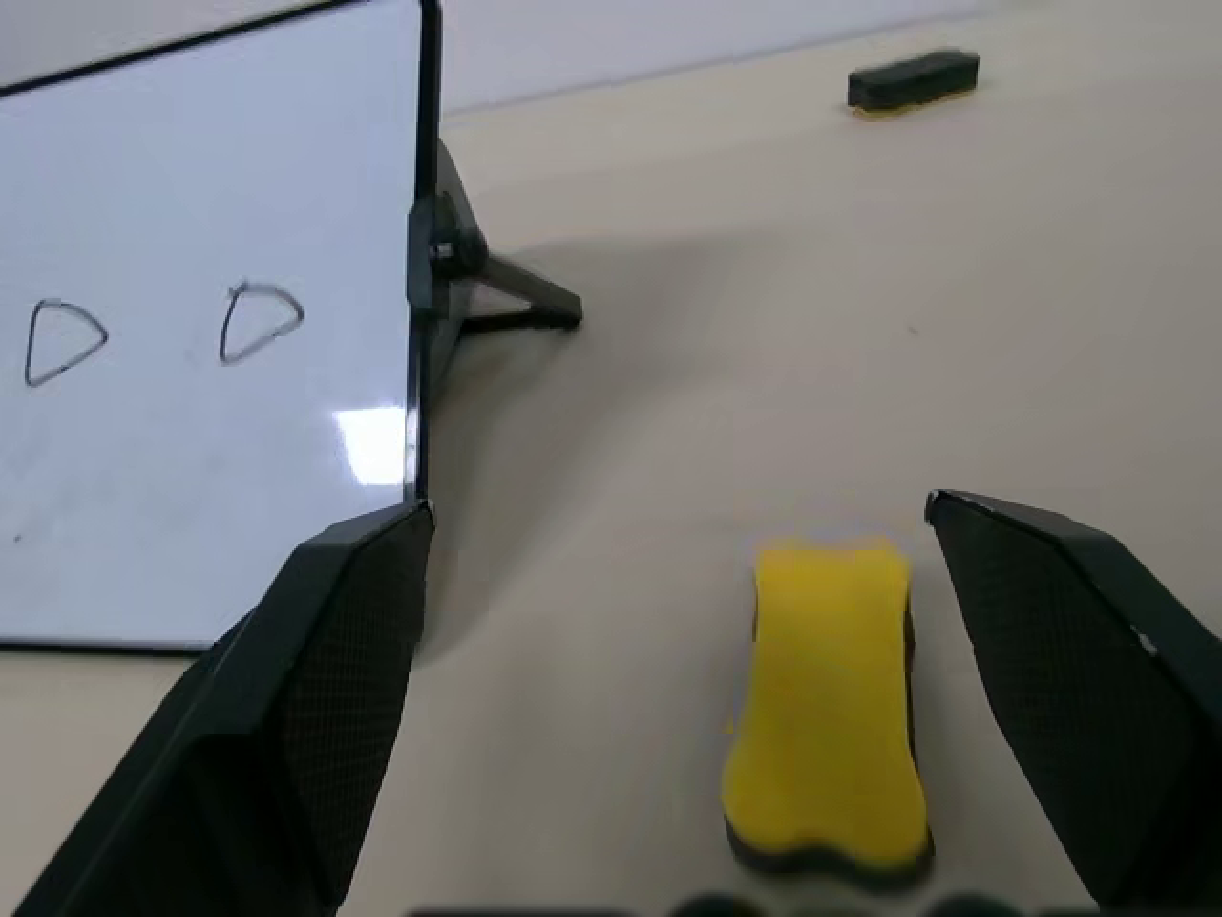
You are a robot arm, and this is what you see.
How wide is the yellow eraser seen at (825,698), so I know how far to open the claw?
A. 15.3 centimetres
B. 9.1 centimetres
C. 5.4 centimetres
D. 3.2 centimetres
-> D. 3.2 centimetres
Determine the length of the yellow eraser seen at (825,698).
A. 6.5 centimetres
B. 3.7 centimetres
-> A. 6.5 centimetres
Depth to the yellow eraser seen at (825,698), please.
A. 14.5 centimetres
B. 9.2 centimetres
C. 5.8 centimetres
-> A. 14.5 centimetres
